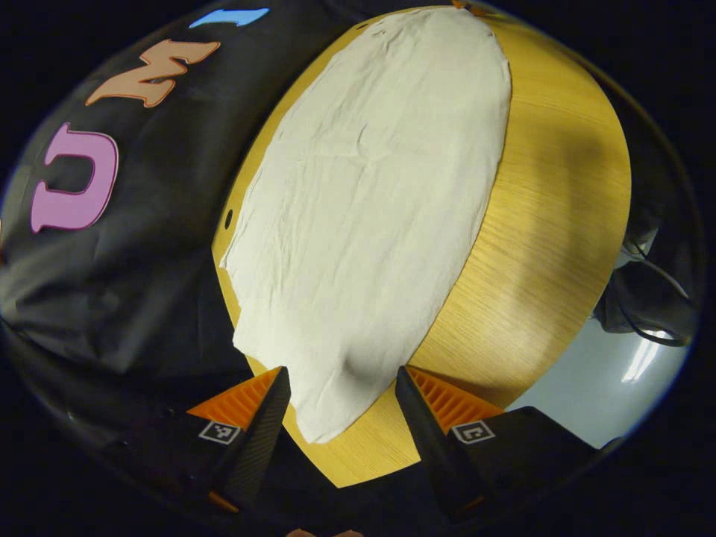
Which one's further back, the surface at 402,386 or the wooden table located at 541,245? the surface at 402,386
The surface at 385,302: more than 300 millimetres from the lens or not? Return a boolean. false
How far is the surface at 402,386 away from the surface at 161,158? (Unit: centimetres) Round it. about 66 centimetres
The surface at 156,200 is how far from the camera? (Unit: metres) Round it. about 0.40 metres
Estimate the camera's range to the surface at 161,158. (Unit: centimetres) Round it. about 36 centimetres
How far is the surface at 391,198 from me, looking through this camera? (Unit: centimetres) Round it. about 16 centimetres
